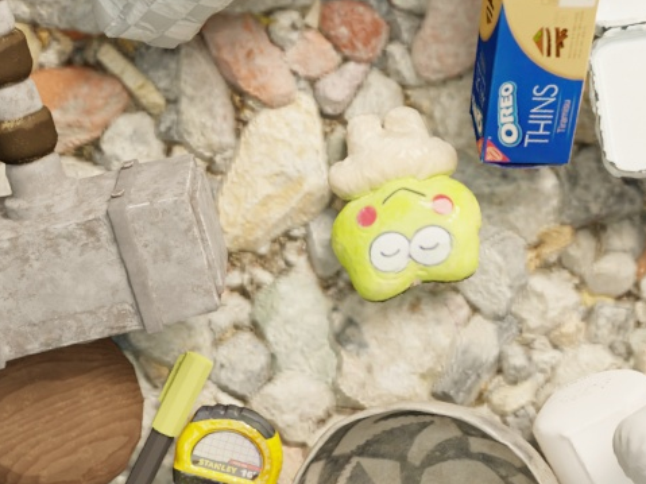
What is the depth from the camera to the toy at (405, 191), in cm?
74.7
